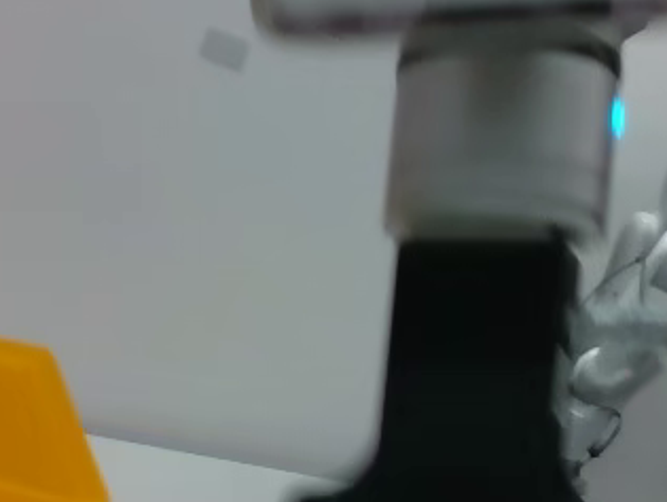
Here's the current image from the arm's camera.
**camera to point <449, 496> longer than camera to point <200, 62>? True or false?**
False

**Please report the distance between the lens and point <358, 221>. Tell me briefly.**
From where the picture was taken, point <358, 221> is about 81.8 cm away.

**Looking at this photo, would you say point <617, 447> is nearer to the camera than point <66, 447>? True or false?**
False

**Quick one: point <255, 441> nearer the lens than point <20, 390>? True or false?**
False

